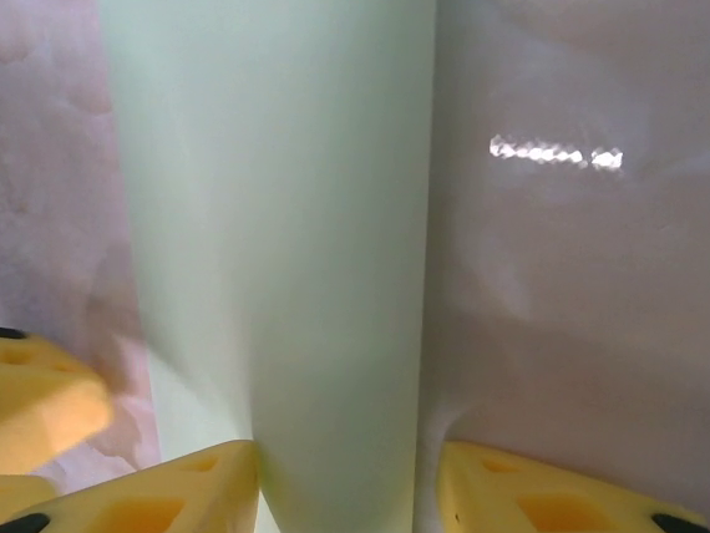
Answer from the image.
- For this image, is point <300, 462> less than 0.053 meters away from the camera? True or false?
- false
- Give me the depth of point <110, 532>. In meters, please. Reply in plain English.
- Roughly 0.066 meters from the viewpoint.
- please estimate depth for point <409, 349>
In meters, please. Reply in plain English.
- It's roughly 0.087 meters from the lens.
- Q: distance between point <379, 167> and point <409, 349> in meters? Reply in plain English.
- Around 0.032 meters.
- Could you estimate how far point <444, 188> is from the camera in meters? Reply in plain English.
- It's about 0.077 meters away.
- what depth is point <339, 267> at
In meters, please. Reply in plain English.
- 0.086 meters.
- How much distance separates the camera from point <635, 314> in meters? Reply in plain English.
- Its depth is about 0.067 meters.
